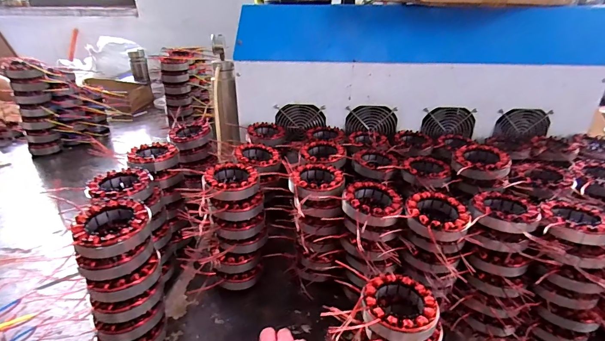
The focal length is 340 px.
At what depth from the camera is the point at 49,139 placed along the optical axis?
39.53 inches

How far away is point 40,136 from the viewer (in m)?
0.992

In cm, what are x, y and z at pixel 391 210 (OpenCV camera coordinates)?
(12.4, 5.5, 46.8)

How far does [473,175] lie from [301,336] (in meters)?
0.372

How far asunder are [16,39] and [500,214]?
2665 mm

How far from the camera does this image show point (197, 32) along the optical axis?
84.53 inches

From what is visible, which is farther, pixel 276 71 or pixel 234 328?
pixel 276 71

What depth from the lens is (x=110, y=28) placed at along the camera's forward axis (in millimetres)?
2041

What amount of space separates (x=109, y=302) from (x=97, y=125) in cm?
90.9

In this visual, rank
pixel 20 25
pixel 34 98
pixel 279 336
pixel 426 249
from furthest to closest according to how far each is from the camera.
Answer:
pixel 20 25 > pixel 34 98 > pixel 426 249 > pixel 279 336

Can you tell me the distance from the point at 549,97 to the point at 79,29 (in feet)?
7.810

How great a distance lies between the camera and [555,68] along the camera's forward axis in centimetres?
67.5

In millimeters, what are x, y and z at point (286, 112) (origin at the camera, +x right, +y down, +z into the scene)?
(-35, -130, 758)

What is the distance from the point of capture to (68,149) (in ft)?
3.436

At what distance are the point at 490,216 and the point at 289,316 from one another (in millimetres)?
330

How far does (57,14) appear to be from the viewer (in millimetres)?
1948

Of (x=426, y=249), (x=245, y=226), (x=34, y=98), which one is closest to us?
(x=426, y=249)

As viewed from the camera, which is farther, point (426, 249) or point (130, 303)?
point (426, 249)

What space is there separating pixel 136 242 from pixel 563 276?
550 mm

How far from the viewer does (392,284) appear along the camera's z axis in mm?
430

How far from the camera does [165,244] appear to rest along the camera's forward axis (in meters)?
0.549

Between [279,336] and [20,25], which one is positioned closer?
[279,336]

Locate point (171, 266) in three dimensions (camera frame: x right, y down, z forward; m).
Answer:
(-0.224, 0.164, 0.576)
